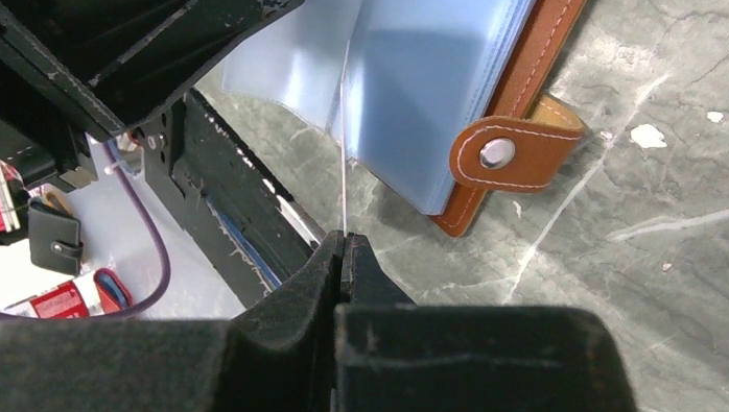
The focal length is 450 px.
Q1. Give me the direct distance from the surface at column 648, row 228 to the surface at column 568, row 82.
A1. 48 millimetres.

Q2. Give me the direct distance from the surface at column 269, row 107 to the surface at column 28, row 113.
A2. 121 millimetres.

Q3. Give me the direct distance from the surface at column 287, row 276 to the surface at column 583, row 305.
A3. 177 millimetres.

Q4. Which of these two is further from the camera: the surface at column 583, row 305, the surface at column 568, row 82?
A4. The surface at column 583, row 305.

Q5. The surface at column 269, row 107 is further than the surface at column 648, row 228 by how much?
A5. 107 millimetres.

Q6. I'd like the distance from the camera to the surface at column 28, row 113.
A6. 126 millimetres.

